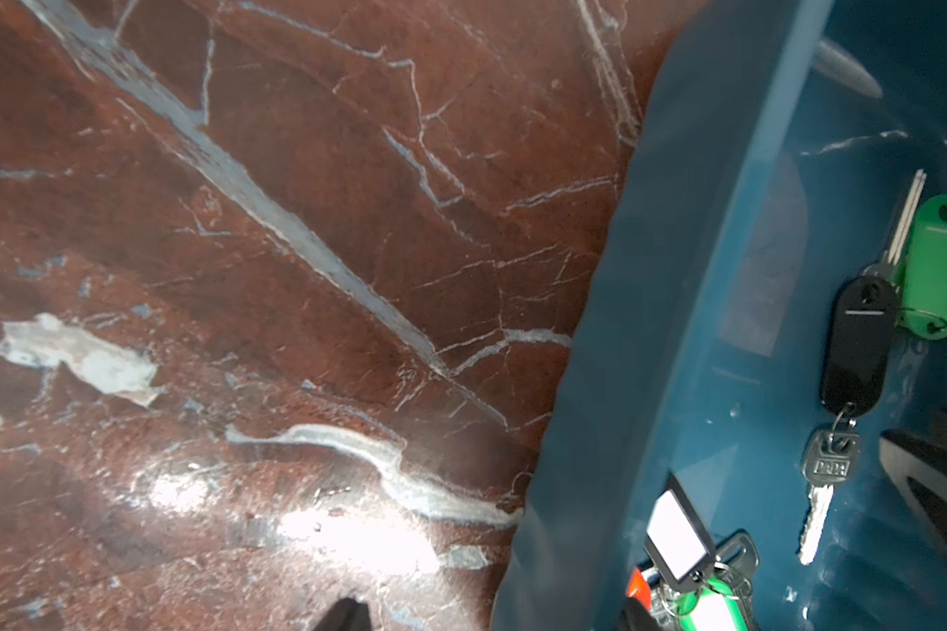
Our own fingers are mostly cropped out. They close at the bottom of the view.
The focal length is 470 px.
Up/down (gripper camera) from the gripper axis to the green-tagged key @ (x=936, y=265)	Up.
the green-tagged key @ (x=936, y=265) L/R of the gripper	Right.
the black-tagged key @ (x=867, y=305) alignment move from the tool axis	Right 13.4 centimeters and up 3.0 centimeters.
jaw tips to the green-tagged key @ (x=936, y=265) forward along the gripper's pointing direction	10.0 centimeters.
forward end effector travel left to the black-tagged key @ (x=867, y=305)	9.1 centimeters.
